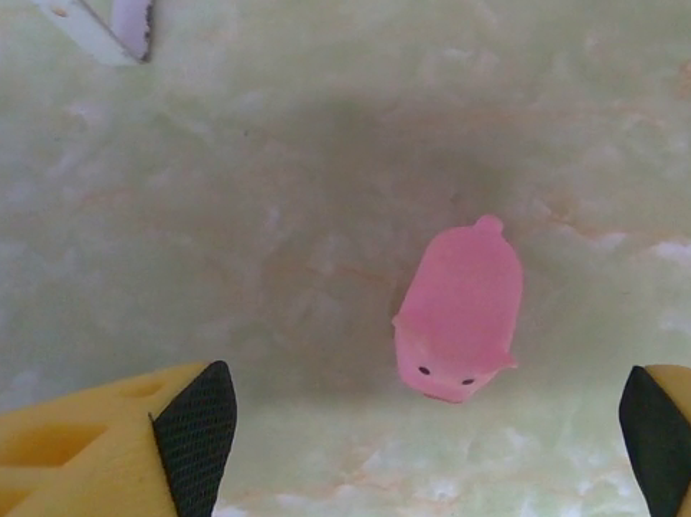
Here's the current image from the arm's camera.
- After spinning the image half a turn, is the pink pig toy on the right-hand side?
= no
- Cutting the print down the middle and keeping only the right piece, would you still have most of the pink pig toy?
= yes
